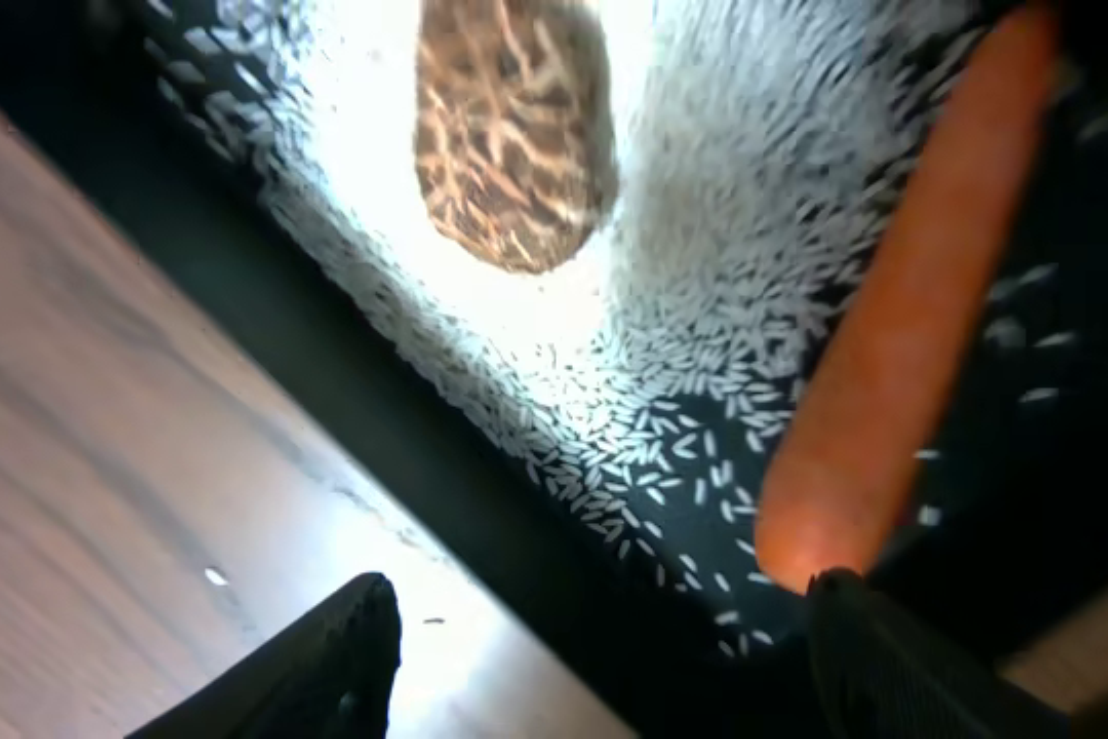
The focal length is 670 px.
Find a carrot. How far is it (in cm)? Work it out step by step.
Location: (838, 481)
Edge pixels: (868, 274), (975, 324)
Apparent size = sqrt((975 - 868)^2 + (324 - 274)^2) = 118 px
Actual size: about 2.6 cm
Distance from the camera = focal length * actual size / apparent size = 670 * 2.6 / 118 = 14.8 cm
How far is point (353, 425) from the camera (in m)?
0.146
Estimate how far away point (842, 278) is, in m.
0.166
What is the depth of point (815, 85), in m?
0.157
